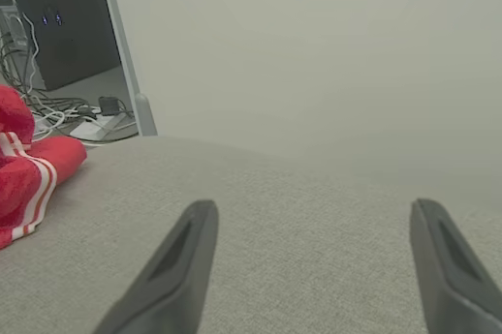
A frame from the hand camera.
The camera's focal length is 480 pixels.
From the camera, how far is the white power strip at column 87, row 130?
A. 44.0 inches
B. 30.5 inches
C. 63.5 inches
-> C
